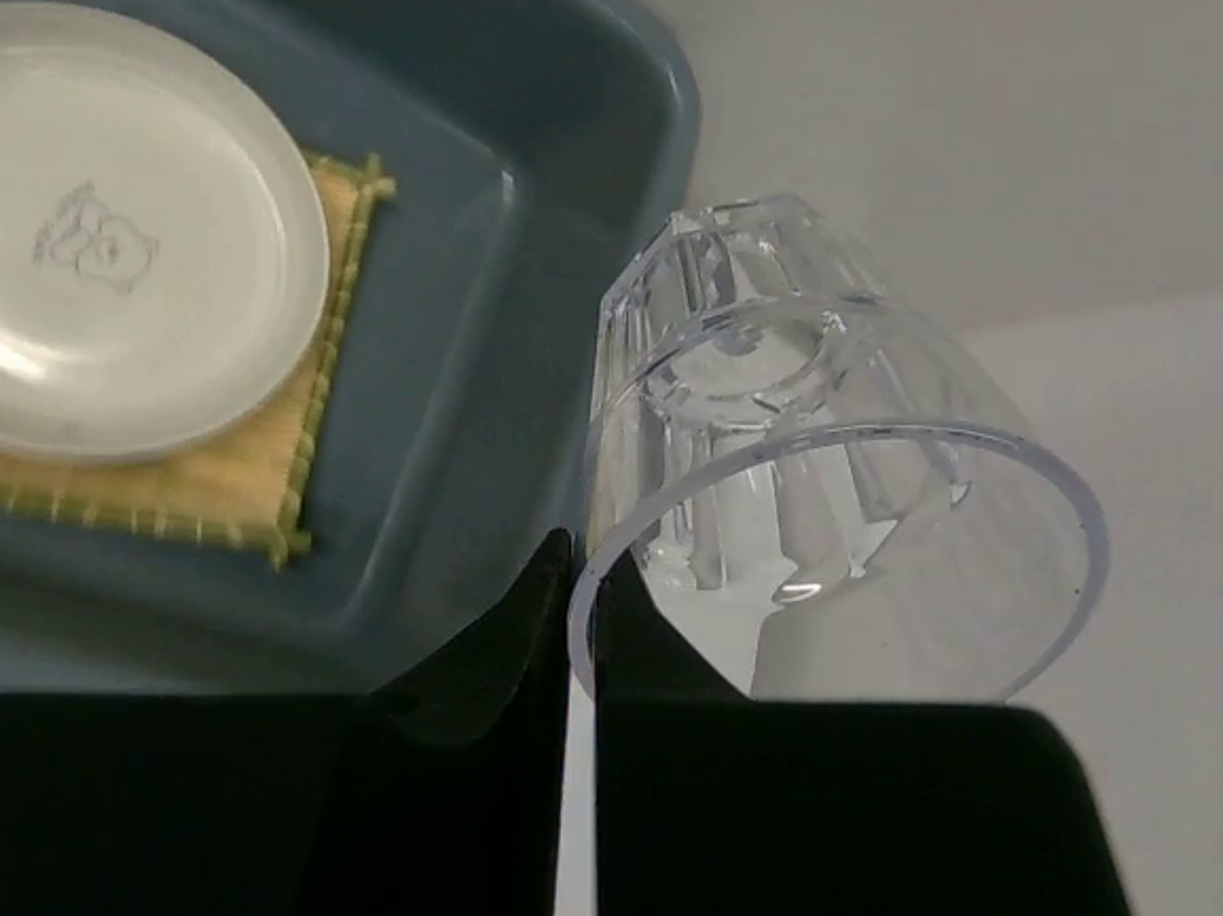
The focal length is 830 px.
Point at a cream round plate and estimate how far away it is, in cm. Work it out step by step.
Location: (130, 257)
Endpoints: (126, 20), (126, 458)
Size in pixels = 458 - 20 = 438 px
Actual size: about 19.9 cm
Distance from the camera = focal length * actual size / size in pixels = 830 * 19.9 / 438 = 37.7 cm
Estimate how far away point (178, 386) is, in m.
0.395
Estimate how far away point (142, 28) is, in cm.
37.6
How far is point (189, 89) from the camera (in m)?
0.393
